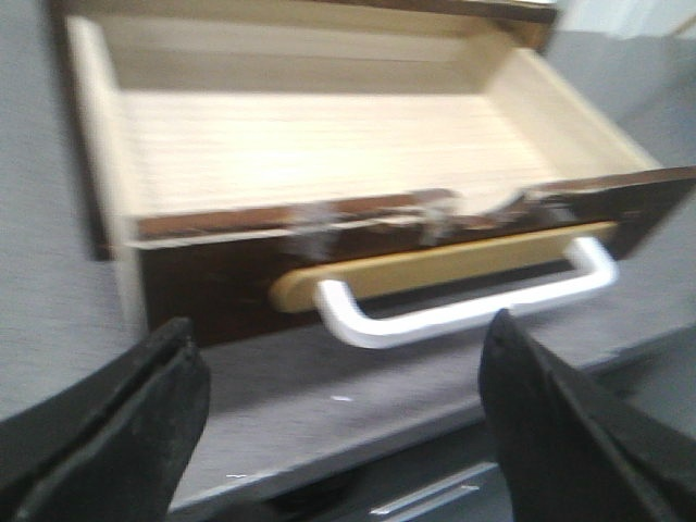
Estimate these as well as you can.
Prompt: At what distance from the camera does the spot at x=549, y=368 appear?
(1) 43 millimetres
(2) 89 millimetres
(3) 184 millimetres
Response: 2

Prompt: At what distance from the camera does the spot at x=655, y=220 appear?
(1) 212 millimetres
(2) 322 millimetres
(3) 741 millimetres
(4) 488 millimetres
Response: 2

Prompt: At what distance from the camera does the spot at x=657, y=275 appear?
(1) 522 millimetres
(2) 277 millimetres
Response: 1

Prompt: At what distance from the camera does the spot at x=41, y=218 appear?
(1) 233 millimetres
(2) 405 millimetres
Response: 2

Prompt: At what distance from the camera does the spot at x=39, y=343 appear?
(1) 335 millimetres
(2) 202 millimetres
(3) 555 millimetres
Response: 1

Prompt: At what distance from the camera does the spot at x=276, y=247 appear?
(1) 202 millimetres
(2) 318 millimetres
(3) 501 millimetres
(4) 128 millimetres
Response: 1

